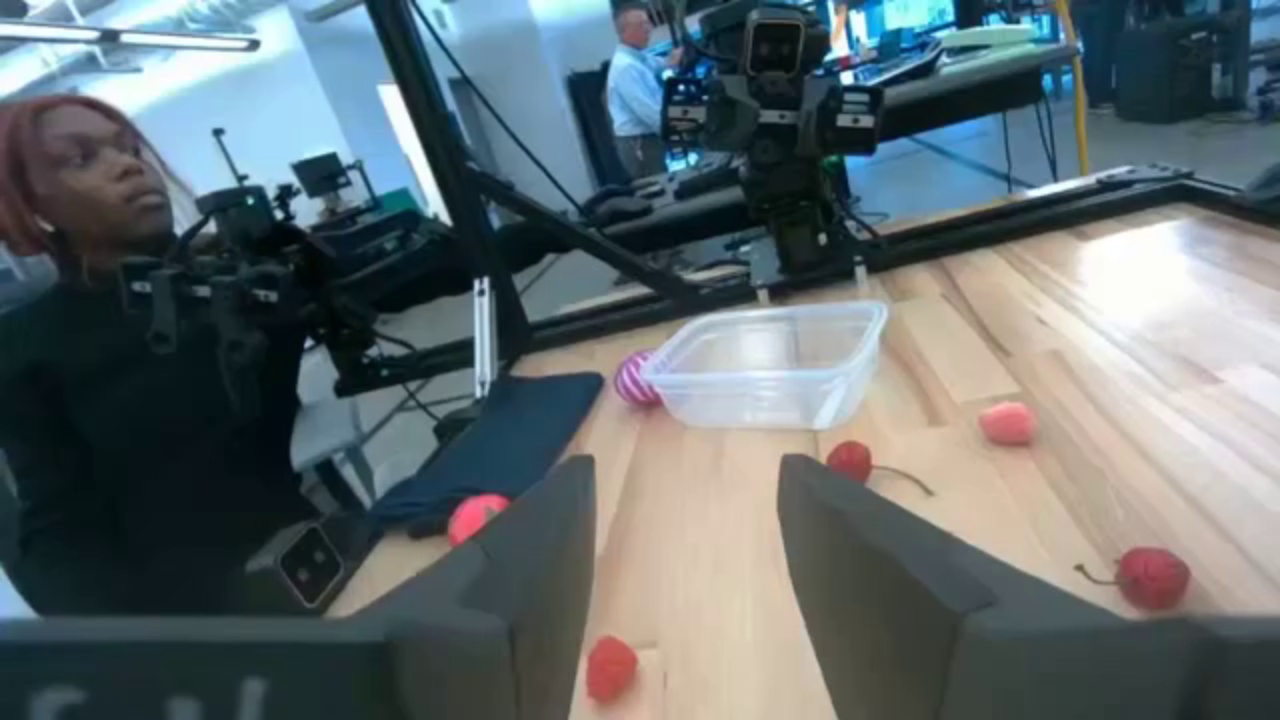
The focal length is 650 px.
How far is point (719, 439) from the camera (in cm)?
48.5
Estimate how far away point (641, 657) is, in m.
0.32
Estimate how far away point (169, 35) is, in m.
3.88
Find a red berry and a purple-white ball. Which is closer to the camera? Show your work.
Red berry: pixel (611, 659), depth ~ 30.0 cm
Purple-white ball: pixel (633, 397), depth ~ 55.8 cm
Comparison: 30.0 < 55.8
Answer: red berry
